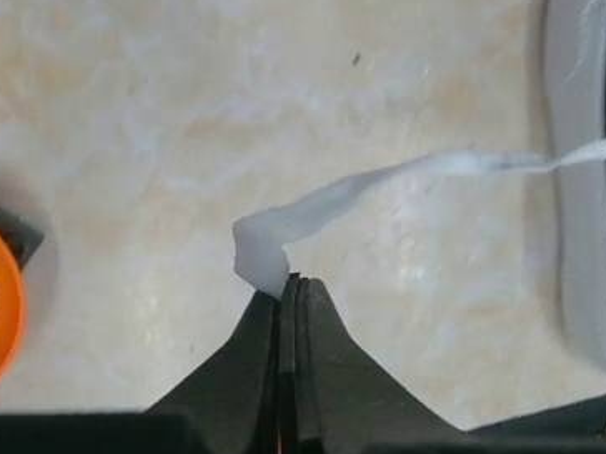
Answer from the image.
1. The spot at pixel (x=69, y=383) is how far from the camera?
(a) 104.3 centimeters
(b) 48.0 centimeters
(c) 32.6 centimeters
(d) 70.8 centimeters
c
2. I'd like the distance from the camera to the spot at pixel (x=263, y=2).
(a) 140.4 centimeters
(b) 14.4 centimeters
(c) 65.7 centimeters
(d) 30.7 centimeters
d
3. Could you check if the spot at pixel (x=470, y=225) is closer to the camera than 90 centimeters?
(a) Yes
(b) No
a
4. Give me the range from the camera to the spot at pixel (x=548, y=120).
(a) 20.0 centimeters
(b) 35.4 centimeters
b
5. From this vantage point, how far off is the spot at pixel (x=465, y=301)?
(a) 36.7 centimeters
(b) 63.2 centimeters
a
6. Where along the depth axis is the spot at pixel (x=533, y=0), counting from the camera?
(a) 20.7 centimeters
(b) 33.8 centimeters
b
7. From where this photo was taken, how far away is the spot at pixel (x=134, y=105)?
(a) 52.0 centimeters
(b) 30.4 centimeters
b
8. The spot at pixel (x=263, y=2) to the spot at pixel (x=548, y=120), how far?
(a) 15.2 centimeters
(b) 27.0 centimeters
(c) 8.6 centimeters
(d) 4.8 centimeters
a
